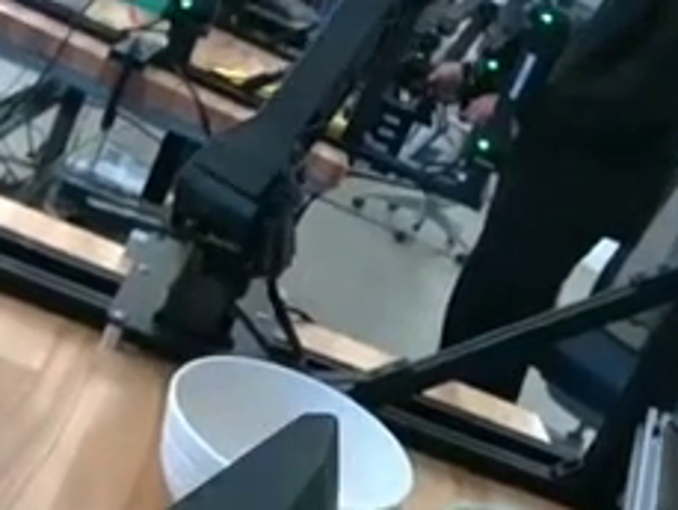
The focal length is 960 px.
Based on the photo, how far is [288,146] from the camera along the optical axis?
2.339ft

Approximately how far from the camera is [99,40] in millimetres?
1771

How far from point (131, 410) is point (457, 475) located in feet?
0.894

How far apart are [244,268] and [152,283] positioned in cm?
7.1

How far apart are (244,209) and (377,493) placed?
245mm

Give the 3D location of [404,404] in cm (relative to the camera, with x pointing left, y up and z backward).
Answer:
(-5.7, -12.7, -80.7)

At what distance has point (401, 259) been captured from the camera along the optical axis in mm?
3841

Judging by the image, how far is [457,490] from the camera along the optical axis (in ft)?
2.433

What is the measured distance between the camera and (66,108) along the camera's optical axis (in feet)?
8.686

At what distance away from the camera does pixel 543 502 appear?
792 millimetres

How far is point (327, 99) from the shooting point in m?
0.723

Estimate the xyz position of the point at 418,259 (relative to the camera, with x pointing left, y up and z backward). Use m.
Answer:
(-0.337, -0.020, -3.944)

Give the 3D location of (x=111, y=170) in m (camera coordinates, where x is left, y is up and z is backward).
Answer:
(0.661, 0.245, -2.912)

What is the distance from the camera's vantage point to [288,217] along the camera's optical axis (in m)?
0.733

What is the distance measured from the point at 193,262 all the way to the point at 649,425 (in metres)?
0.391

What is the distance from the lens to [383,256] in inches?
149.35

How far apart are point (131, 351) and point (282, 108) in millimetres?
210
